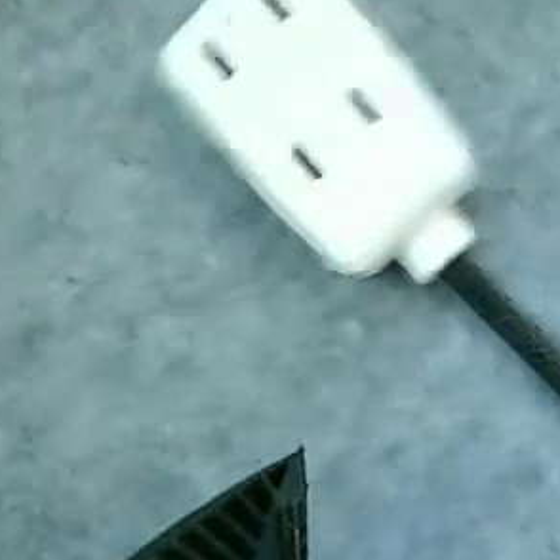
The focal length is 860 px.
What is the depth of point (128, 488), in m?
0.168
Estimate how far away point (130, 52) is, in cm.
16.2
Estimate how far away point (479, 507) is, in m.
0.150
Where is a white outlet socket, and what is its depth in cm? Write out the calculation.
Location: (317, 103)
Edges: (254, 189), (406, 59)
Size in pixels = √((406 − 254)² + (189 − 59)²) = 200 px
True size ≈ 3.1 cm
Distance = focal length × true size / size in pixels = 860 × 3.1 / 200 = 13.3 cm
